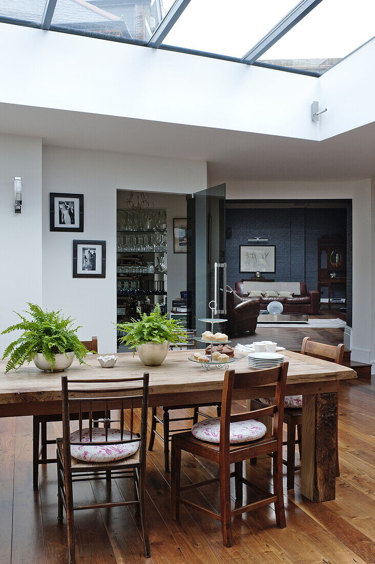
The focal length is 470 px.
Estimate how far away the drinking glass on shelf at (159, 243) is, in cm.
727.0
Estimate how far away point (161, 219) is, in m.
7.277
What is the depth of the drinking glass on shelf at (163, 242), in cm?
730.1
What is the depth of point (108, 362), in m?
2.646
